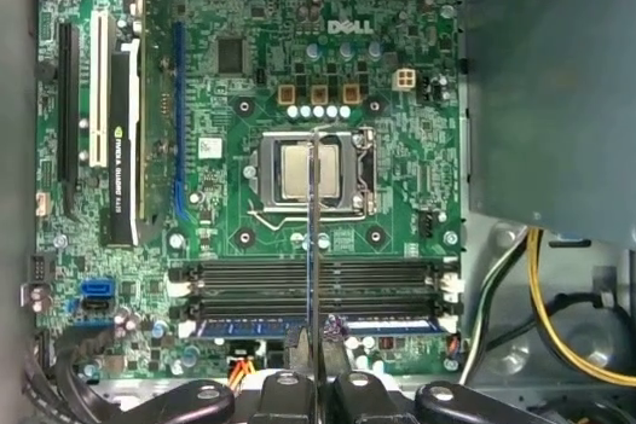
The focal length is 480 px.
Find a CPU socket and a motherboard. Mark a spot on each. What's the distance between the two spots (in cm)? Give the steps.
CPU socket: at (281, 158), depth ≈ 27.2 cm
Motherboard: at (192, 79), depth ≈ 27.7 cm
Difference across the image ≈ 6.9 cm
Depth difference = 27.7 - 27.2 = 0.5 cm
Distance = √(difference across the image² + depth difference²) = √(6.9² + 0.5²) = 6.9 cm
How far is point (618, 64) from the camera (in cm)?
16.0
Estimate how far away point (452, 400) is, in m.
0.101
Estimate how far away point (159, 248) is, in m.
0.273
